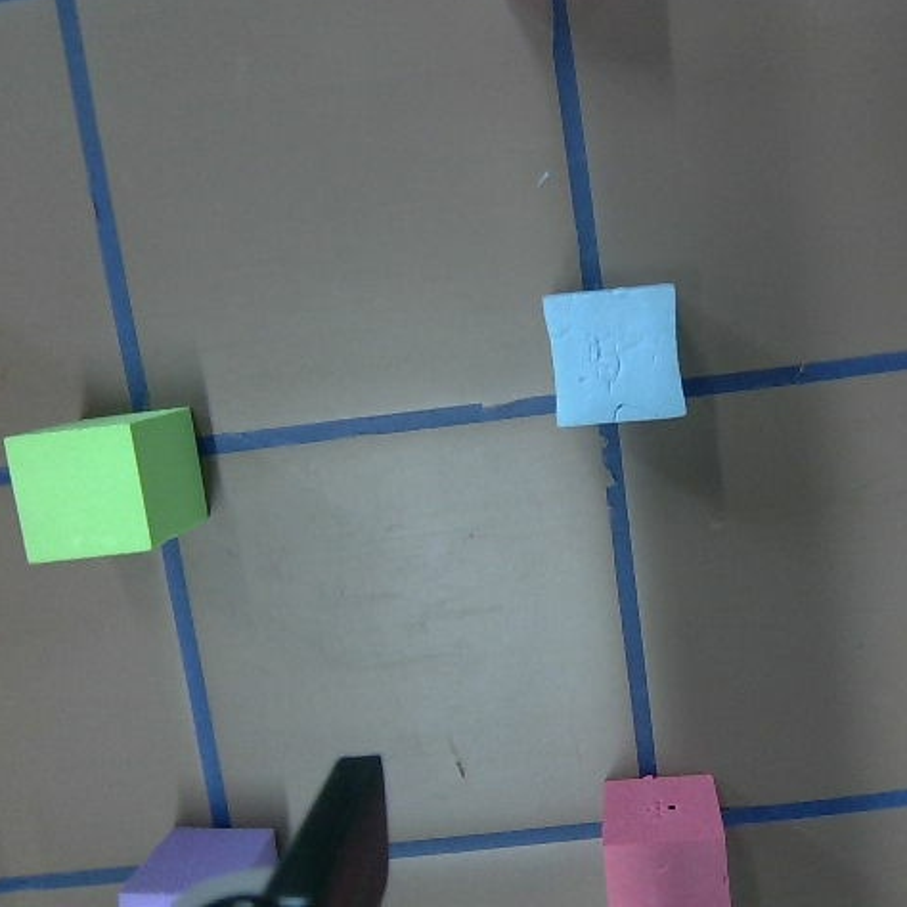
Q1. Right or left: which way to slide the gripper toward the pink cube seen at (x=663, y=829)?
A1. right

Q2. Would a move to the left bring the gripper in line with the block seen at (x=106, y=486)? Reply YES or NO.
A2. YES

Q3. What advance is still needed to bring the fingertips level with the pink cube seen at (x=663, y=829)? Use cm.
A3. 26 cm

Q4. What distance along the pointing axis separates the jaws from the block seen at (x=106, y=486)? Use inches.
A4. 10 in

